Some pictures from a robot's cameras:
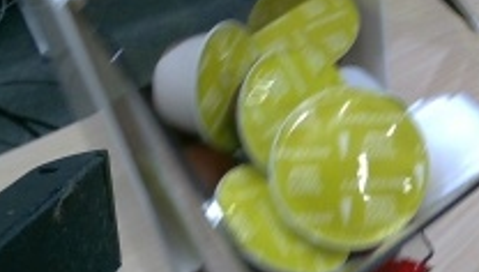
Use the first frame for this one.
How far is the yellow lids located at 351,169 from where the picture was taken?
6.5 inches

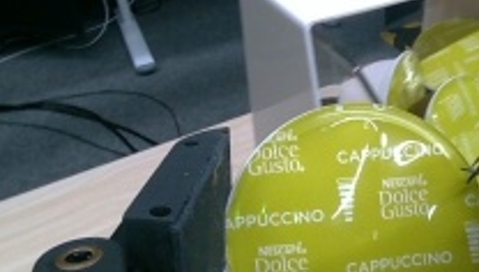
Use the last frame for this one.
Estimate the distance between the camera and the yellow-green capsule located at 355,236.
3.6 inches

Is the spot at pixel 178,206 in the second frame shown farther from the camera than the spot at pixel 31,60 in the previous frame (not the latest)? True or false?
false

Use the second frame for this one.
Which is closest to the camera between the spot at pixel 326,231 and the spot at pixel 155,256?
the spot at pixel 155,256

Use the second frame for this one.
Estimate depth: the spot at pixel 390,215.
3.6 inches

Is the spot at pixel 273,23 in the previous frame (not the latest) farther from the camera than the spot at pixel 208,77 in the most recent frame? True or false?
false

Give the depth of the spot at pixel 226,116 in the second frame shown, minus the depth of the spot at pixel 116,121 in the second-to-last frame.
57.5 inches

